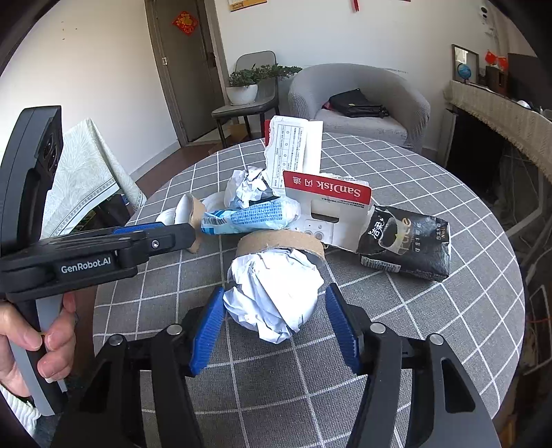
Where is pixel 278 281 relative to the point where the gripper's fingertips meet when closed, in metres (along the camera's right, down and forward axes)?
(0.000, -0.010, -0.018)

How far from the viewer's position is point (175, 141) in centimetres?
210.2

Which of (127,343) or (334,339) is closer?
(127,343)

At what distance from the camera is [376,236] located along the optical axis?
0.470ft

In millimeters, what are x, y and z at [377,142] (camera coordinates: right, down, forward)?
(179, -158, 318)

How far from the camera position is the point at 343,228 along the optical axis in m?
0.183

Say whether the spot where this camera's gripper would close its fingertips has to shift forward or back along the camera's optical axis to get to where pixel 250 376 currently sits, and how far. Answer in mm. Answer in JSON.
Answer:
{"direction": "back", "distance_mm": 23}

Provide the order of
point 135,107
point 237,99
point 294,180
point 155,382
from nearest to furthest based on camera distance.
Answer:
1. point 155,382
2. point 294,180
3. point 237,99
4. point 135,107

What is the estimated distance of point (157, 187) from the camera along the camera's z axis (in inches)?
59.90

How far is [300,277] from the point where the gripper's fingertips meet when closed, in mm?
21

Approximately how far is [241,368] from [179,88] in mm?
2659

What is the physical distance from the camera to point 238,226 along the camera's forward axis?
0.490ft

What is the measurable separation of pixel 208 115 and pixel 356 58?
6.480ft

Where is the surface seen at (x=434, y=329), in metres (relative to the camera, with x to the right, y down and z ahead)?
(0.108, 0.066, 0.103)

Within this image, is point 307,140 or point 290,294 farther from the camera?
point 307,140

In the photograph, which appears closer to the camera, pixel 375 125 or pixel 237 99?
pixel 375 125

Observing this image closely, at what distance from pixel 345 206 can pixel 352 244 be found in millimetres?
32

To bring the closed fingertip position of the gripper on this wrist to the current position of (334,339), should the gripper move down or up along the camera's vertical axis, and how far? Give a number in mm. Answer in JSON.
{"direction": "down", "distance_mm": 30}

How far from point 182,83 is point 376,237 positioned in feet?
8.777

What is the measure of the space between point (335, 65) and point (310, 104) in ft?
1.961

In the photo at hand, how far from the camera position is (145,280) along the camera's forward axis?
0.557 feet

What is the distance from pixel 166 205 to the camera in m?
0.256

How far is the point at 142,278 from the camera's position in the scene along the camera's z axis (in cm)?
17.1

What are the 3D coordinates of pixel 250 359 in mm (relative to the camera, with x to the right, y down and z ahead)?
(-16, 79, 114)

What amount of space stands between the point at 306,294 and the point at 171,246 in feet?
0.307

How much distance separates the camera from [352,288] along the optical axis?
140 millimetres

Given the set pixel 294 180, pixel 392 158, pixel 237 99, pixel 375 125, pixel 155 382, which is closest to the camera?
pixel 155 382
